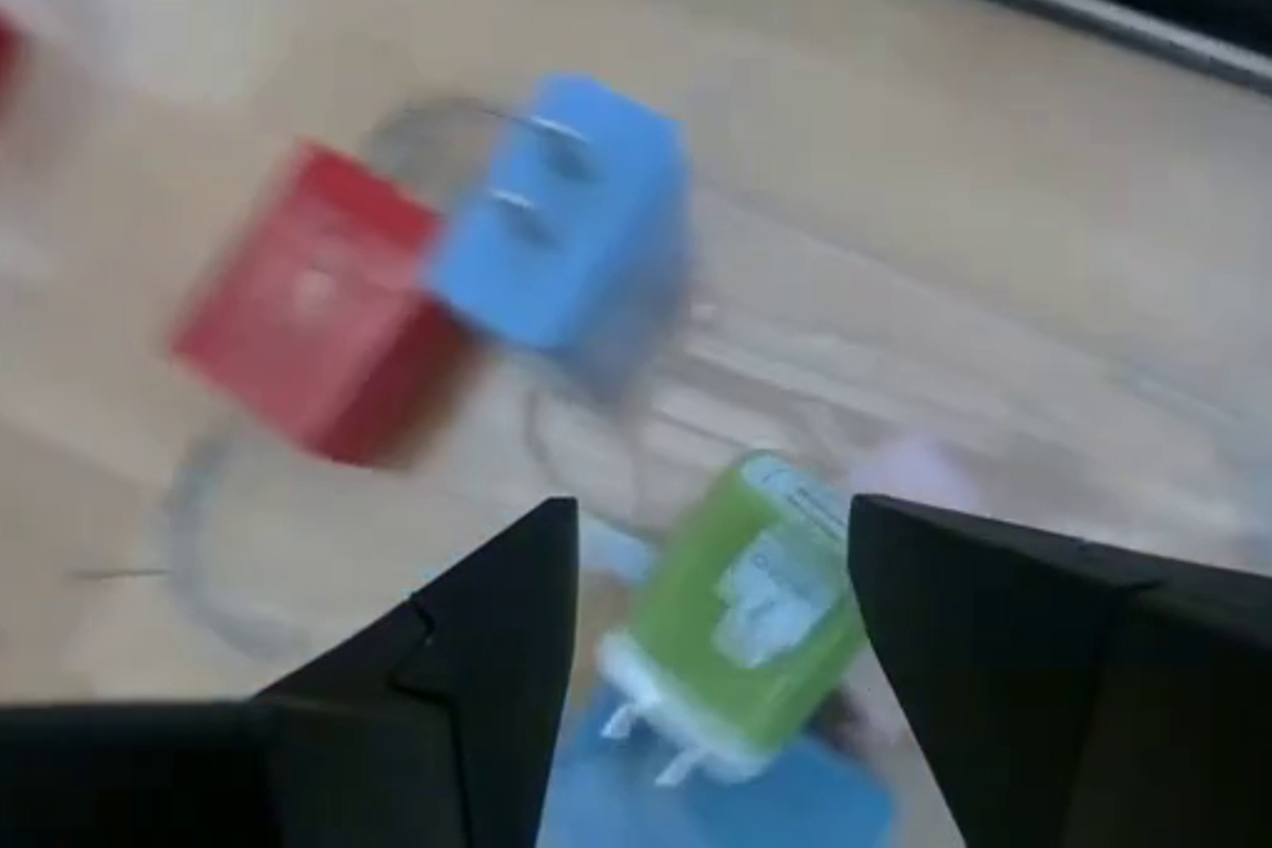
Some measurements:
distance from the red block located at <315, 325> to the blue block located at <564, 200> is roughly 59 mm
